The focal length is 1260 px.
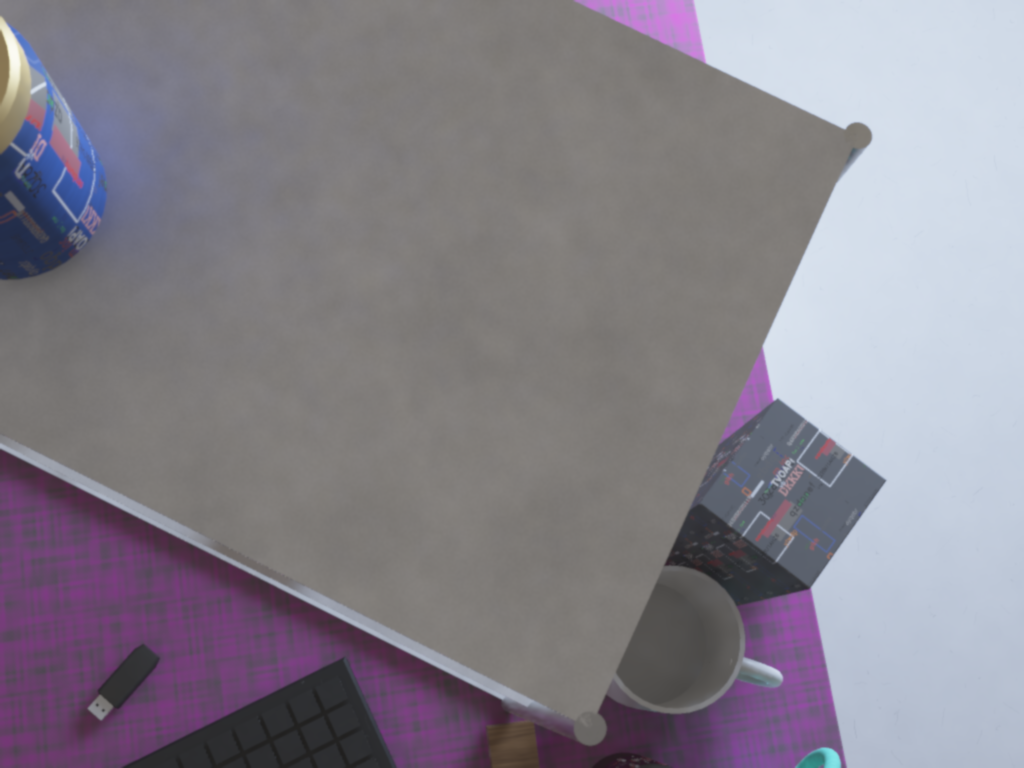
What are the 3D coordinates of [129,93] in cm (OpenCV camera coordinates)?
(-14.3, -10.9, 47.4)

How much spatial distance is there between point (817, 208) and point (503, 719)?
0.481 meters

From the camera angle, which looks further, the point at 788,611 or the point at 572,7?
the point at 788,611

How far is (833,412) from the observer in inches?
66.99

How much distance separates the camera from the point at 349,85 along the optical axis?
48.0 cm

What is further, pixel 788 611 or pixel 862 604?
pixel 862 604

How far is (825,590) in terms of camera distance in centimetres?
164.6

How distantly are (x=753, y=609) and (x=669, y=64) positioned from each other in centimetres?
48.4

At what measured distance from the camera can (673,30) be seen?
0.968m

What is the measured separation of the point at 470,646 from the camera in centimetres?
43.6

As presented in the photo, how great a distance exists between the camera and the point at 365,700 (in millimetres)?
831

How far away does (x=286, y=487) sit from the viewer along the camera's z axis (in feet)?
1.458

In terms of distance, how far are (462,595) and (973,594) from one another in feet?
4.537

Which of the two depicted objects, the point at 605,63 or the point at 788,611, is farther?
the point at 788,611

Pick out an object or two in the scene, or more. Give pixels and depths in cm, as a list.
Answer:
- mug (686, 648): 85.9 cm

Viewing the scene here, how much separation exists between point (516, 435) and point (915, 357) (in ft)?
4.552

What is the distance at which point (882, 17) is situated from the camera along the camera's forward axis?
184.2cm

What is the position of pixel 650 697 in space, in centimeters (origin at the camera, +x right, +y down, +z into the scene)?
(9.3, 21.1, 85.0)
